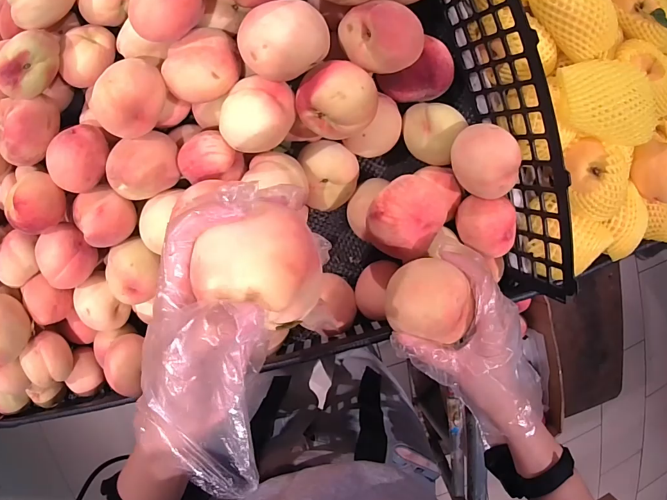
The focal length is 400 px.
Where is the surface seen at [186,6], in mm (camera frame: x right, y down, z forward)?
(-108, -192, 247)

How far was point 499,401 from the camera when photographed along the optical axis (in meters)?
0.28

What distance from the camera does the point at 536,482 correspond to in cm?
28.1

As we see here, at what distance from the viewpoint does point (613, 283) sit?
3.832 feet

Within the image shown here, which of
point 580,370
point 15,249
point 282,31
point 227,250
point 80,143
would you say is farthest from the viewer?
point 580,370

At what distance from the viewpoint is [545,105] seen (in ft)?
0.94

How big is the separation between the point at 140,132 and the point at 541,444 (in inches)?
17.54

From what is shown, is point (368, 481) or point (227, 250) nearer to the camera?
point (227, 250)

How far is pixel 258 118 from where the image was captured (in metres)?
0.30

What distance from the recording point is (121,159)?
31.4 cm

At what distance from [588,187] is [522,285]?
13.6 cm

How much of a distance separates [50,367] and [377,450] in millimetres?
383

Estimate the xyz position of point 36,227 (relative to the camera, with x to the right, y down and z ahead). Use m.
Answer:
(-0.284, -0.031, 0.303)

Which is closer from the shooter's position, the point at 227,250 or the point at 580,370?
the point at 227,250

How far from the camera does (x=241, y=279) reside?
0.18 meters

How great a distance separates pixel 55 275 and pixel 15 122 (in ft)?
0.55

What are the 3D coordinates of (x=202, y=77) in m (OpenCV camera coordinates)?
(-0.105, -0.147, 0.294)

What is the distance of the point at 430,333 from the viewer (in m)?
0.28

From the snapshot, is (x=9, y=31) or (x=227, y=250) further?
(x=9, y=31)

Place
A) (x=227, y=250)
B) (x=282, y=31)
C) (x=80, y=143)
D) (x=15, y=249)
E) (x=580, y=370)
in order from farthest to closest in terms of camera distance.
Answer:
(x=580, y=370) > (x=15, y=249) > (x=80, y=143) > (x=282, y=31) > (x=227, y=250)

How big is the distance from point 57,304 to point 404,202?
380 mm

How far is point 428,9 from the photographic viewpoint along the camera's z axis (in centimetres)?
36.3

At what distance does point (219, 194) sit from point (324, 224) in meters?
0.29
